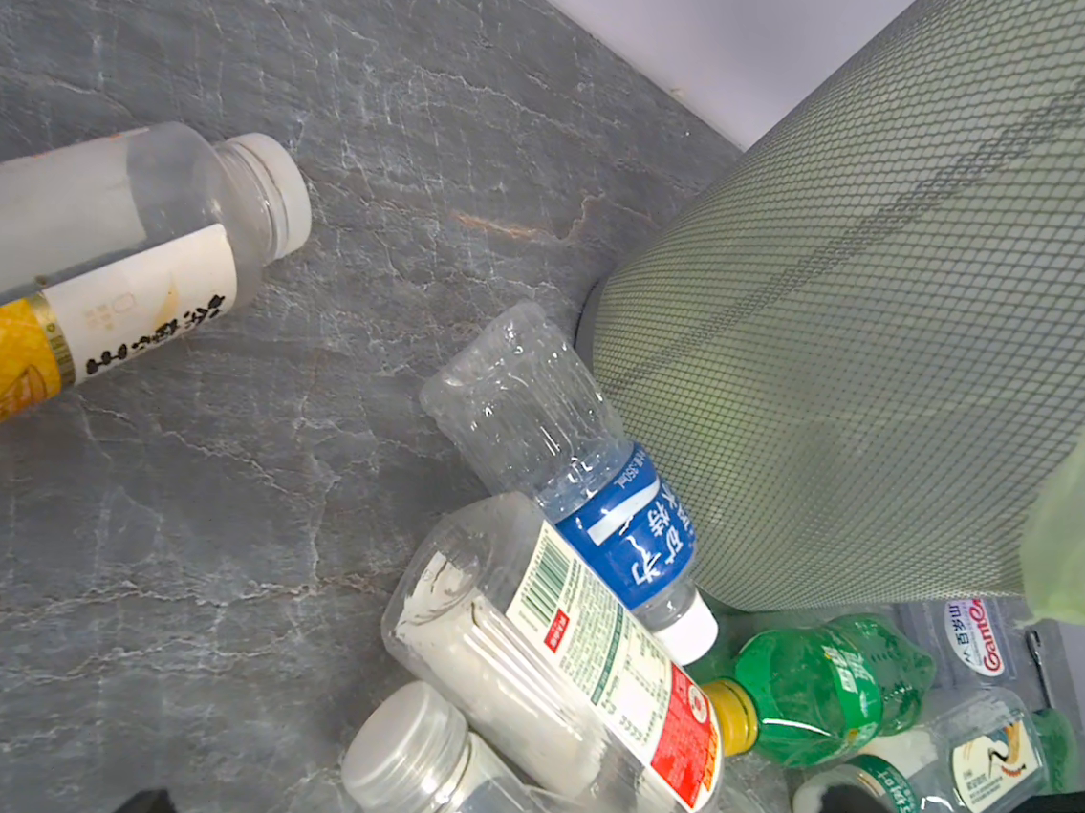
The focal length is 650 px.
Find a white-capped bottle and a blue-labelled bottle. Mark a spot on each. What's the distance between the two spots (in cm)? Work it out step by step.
White-capped bottle: pixel (509, 625), depth ≈ 20.0 cm
Blue-labelled bottle: pixel (515, 402), depth ≈ 24.9 cm
Gap across the image ≈ 6.9 cm
Depth gap = 24.9 − 20.0 = 4.9 cm
Total distance = √(gap across the image² + depth gap²) = √(6.9² + 4.9²) = 8.5 cm
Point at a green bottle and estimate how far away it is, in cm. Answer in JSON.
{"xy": [828, 684], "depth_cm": 30.6}
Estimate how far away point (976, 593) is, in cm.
25.8
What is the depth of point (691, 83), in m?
0.49
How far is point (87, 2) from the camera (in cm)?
25.2
